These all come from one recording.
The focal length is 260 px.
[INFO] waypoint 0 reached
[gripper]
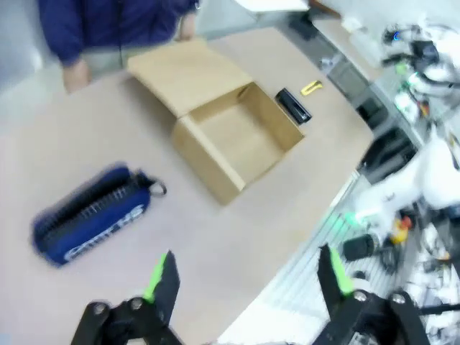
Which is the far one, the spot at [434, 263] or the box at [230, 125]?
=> spot at [434, 263]
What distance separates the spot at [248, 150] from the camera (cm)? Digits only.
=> 60.9
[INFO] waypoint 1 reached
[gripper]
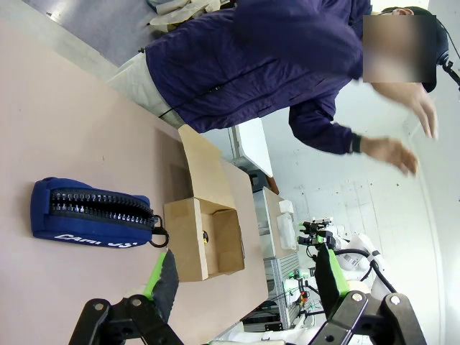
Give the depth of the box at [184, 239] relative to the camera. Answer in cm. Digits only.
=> 55.3
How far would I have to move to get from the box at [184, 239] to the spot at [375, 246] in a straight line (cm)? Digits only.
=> 325.7
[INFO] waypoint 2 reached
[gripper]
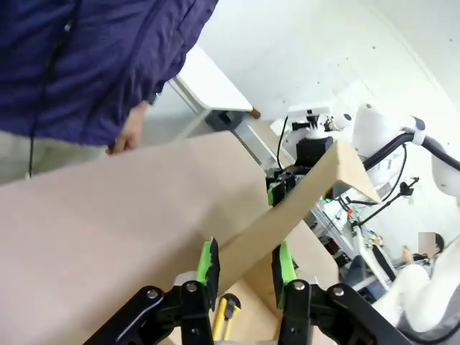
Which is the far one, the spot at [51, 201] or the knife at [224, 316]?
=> knife at [224, 316]
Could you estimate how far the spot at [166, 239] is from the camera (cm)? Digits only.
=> 37.2
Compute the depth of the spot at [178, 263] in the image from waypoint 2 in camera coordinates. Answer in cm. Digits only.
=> 35.8
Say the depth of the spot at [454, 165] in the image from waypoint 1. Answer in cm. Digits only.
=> 206.6
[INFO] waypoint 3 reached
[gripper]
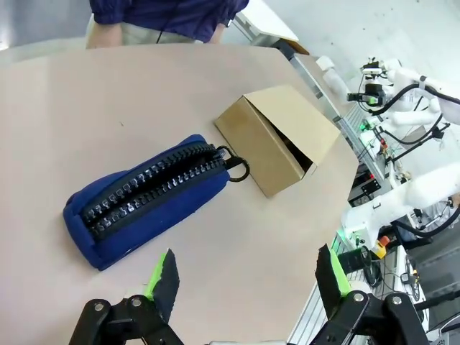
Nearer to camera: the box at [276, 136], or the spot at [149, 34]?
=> box at [276, 136]
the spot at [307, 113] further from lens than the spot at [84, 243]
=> yep
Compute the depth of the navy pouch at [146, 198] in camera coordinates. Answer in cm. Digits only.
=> 24.2
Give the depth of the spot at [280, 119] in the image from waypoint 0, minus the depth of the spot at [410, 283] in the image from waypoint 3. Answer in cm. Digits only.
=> -28.7
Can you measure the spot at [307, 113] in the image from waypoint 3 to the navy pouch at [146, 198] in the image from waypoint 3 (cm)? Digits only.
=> 44.8
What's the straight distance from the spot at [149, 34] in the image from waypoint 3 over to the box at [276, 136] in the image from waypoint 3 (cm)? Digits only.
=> 40.7
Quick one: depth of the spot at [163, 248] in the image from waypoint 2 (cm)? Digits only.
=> 35.6
